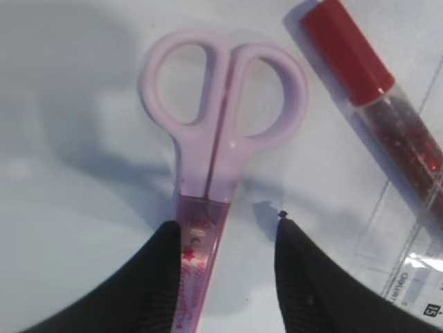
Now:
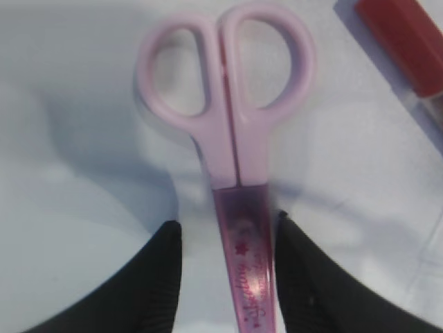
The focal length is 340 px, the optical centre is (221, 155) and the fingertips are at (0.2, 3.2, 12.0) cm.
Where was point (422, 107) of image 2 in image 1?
[357, 116]
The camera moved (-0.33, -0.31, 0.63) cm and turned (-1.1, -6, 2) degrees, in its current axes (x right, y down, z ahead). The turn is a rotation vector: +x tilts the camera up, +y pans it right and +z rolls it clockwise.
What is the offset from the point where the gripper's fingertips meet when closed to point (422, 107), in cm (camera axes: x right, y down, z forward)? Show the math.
Match in image 1: (357, 116)
Lens distortion: small
Corrected for the turn = (357, 116) rotated by (1.1, 6, -2) degrees = (399, 102)
Disparity in x = 399 − 422 = -23 px
Pixels from centre = 399 − 221 = 178 px
Depth = (focal length × move right − pixels from centre × move ahead) ÷ disparity = (340 × (-0.33) − 178 × 0.63) ÷ (-23) = (-112.2 − 112.14) ÷ (-23) = -224.34 ÷ (-23) = 9.8 cm
Right of the camera = (x − centre x) × depth ÷ focal length = (422 − 221) × 9.8 ÷ 340 = 5.8 cm
Down from the camera = (y − centre y) × depth ÷ focal length = (107 − 155) × 9.8 ÷ 340 = -1.4 cm
From the fingertips = (right, down, depth) − fingertips = (5.8, -1.4, 9.8) − (0.2, 3.2, 12.0) = (5.6, -4.6, -2.2) cm
Would closing now pinch that exact spot? no
